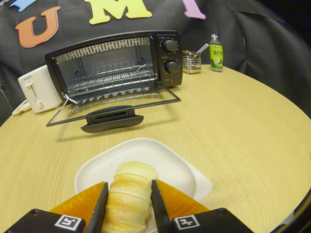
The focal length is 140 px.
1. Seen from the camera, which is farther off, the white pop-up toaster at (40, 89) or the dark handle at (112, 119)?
white pop-up toaster
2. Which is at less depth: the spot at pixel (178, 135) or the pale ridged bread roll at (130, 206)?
pale ridged bread roll at (130, 206)
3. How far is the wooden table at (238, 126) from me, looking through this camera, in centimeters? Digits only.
22.9
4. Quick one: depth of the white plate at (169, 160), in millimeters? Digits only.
176
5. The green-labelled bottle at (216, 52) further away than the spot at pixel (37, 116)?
Yes.
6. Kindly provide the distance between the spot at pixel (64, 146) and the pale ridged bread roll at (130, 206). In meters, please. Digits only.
0.188
